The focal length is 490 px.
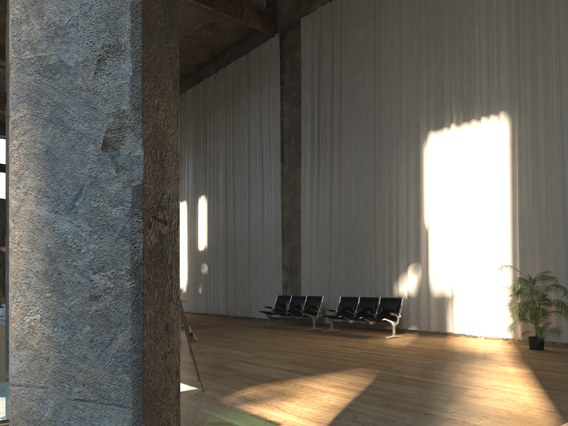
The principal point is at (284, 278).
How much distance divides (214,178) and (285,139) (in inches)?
150

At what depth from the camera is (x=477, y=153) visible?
9.83 metres

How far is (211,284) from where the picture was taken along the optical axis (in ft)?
57.6

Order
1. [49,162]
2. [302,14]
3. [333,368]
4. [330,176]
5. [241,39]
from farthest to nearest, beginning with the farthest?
[241,39], [302,14], [330,176], [333,368], [49,162]

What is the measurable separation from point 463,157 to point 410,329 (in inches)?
151

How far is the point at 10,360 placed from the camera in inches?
44.8

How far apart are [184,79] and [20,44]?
20.0 m

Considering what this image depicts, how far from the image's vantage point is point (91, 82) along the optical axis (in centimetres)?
112

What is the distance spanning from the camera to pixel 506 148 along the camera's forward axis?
9.36 metres

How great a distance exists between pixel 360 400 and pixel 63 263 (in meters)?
3.98

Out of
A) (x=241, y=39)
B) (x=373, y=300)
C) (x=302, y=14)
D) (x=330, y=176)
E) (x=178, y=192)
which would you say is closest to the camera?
(x=178, y=192)

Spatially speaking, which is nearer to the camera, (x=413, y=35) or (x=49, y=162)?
(x=49, y=162)

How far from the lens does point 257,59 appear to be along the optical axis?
50.8 feet

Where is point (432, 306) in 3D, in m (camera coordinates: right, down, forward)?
(3.22, 0.59, 10.53)

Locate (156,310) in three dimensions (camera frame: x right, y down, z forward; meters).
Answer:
(-0.32, 0.08, 1.22)

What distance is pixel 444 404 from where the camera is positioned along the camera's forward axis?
178 inches

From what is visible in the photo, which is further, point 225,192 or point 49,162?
point 225,192

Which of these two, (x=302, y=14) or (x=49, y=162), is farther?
(x=302, y=14)

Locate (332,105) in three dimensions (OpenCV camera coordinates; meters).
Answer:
(1.29, -4.59, 12.92)

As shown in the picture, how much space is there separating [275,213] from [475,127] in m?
6.47

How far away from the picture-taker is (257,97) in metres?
15.4

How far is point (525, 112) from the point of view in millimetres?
9079

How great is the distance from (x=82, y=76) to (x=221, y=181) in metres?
16.3
